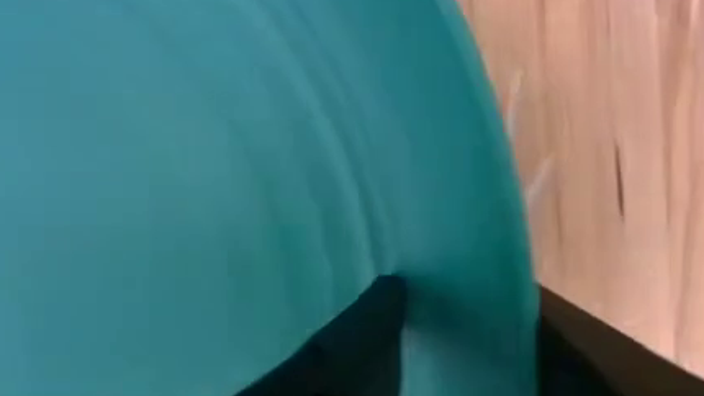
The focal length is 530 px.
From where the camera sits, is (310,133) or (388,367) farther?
(310,133)

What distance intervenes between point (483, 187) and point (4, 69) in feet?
0.341

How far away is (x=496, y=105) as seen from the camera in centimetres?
11.0

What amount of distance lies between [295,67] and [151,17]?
0.032m

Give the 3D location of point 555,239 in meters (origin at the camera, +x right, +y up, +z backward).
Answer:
(0.045, -0.009, -0.115)

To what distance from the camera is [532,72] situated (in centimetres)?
11.1

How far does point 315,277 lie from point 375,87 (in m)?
0.043

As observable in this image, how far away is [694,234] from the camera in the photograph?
11.4 centimetres

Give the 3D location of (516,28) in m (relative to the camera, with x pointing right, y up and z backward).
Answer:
(0.035, 0.036, -0.110)

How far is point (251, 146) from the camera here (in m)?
0.116

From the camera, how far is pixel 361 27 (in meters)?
0.106

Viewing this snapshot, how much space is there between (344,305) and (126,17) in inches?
3.00

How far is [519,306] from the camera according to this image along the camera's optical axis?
0.091 metres

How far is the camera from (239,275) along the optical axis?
4.69 inches

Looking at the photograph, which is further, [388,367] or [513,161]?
[513,161]

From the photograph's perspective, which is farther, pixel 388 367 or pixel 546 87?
pixel 546 87

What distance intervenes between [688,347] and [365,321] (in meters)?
0.086

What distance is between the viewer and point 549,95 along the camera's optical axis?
111mm

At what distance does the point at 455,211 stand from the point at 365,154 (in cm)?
2.2

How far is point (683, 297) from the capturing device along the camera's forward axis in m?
0.116

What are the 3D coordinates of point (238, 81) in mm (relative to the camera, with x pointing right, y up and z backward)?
(-24, 25, -114)
